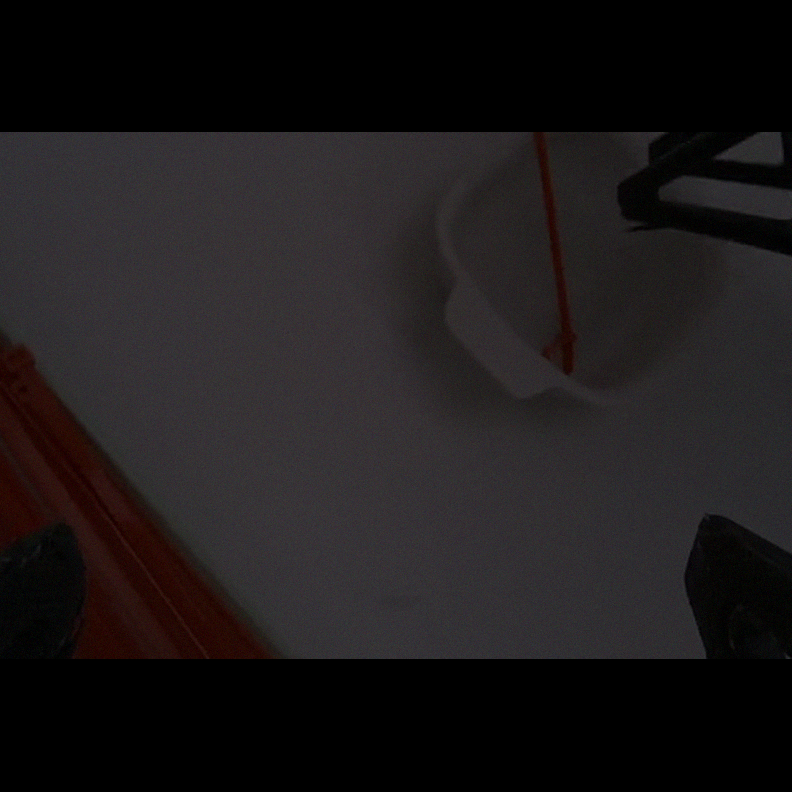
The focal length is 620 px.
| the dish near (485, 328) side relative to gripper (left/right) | right |
